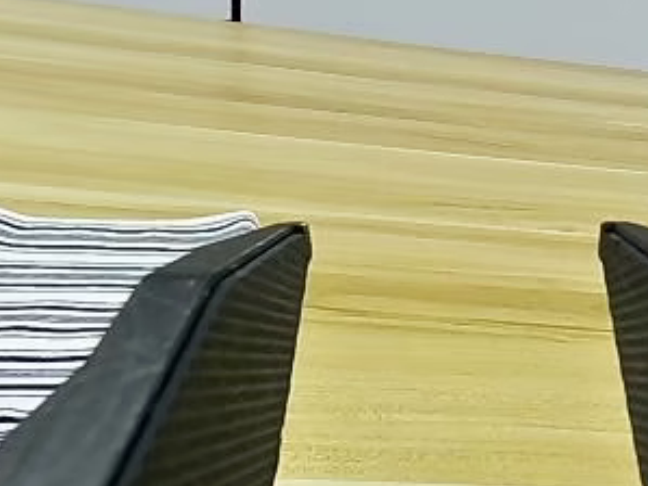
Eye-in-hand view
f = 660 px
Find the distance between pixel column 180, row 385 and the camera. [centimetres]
6.6 cm.

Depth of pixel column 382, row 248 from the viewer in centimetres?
37.3 cm.

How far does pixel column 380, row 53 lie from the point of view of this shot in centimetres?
75.8 cm.

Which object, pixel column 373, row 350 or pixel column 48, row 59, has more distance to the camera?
Pixel column 48, row 59.

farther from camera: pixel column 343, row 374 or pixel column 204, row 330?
Pixel column 343, row 374.

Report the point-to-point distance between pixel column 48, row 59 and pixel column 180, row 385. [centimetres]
64.9 cm.

